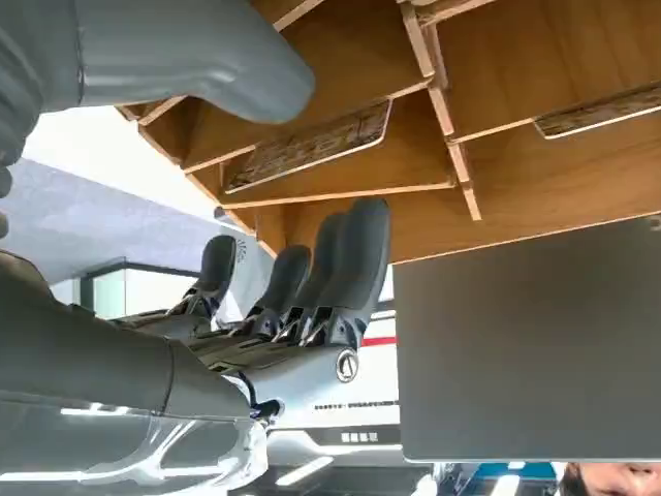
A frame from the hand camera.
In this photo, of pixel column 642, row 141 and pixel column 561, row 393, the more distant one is pixel column 561, row 393.
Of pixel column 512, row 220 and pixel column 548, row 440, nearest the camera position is pixel column 512, row 220.
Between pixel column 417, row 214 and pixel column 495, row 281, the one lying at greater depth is pixel column 495, row 281.
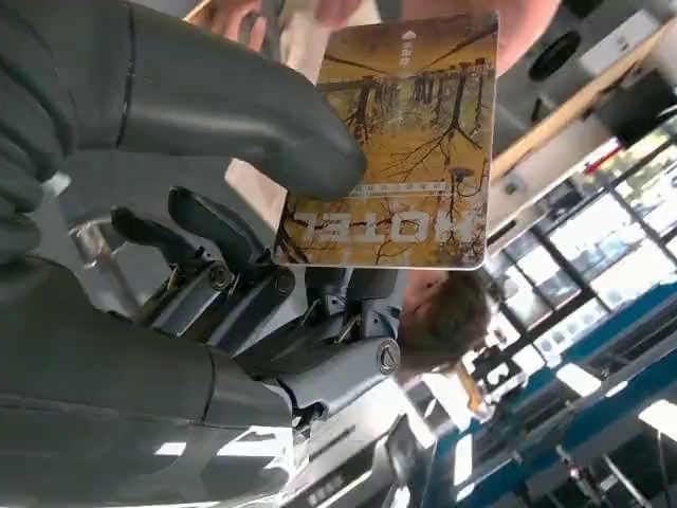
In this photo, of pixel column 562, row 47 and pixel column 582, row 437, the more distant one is pixel column 582, row 437.
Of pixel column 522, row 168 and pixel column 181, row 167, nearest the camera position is pixel column 181, row 167.
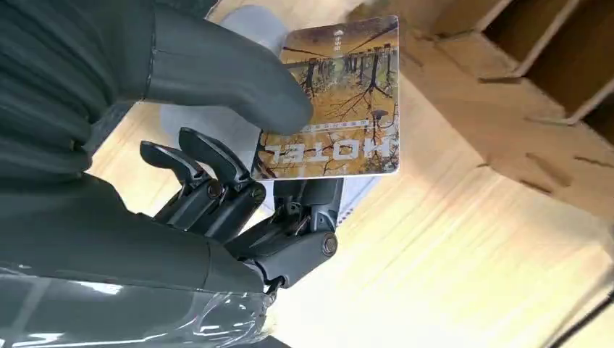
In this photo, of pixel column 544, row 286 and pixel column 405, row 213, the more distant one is pixel column 544, row 286.
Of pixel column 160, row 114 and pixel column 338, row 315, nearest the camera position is pixel column 160, row 114.
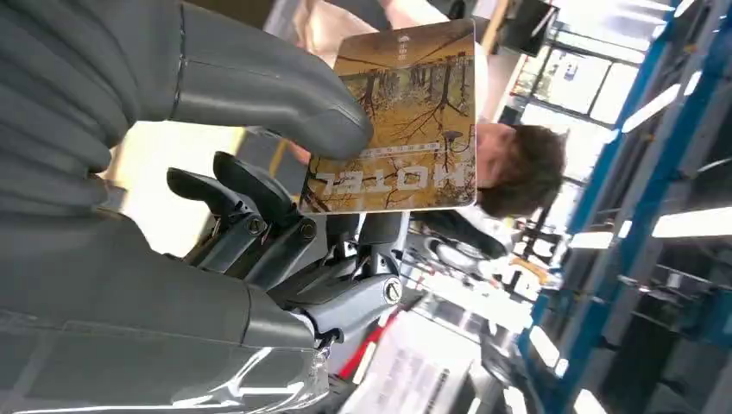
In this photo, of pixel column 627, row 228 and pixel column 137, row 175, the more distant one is pixel column 627, row 228.
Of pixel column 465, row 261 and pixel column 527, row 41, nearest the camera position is pixel column 465, row 261.
